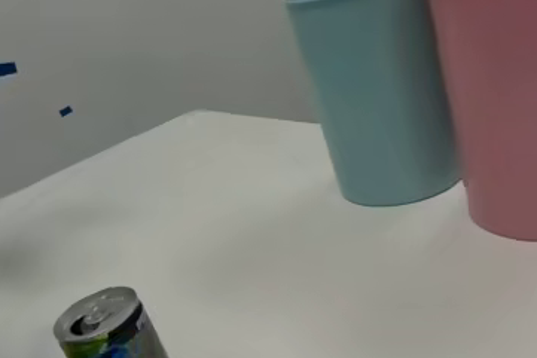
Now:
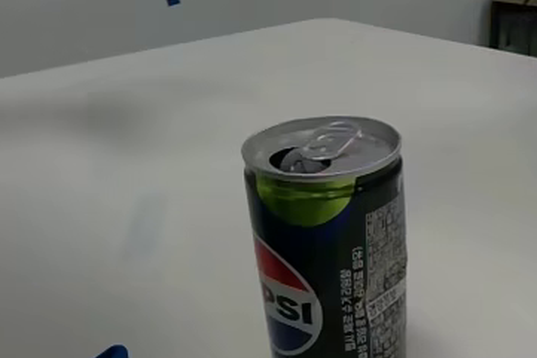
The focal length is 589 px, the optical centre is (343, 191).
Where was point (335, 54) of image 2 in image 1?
[194, 154]
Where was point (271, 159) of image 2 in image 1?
[71, 328]
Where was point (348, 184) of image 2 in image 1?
[106, 337]
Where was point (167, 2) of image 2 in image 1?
[60, 113]
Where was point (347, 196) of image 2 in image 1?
[105, 343]
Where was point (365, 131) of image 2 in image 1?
[122, 297]
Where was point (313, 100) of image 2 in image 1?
[170, 209]
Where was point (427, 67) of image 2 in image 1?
[262, 155]
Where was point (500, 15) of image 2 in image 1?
hidden
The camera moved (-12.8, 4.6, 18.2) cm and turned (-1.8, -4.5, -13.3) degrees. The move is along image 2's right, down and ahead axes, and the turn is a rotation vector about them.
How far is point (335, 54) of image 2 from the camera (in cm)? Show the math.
Same point in image 1: (194, 154)
Lens distortion: small
With the camera's turn undone = (194, 154) rotated by (1.8, 4.5, 13.3) degrees = (256, 109)
Disparity in x = 256 − 335 = -79 px
Pixels from centre = 256 − 343 = -87 px
Depth = (focal length × move right − pixels from centre × move ahead) ÷ disparity = (589 × (-12.8) − (-87) × 18.2) ÷ (-79) = (-7539.2 − (-1583.4)) ÷ (-79) = -5955.8 ÷ (-79) = 75.4 cm
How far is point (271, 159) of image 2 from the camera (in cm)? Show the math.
Same point in image 1: (71, 328)
Lens distortion: small
With the camera's turn undone = (71, 328) rotated by (1.8, 4.5, 13.3) degrees = (105, 246)
Disparity in x = 105 − 271 = -166 px
Pixels from centre = 105 − 343 = -238 px
Depth = (focal length × move right − pixels from centre × move ahead) ÷ disparity = (589 × (-12.8) − (-238) × 18.2) ÷ (-166) = (-7539.2 − (-4331.6)) ÷ (-166) = -3207.6 ÷ (-166) = 19.3 cm
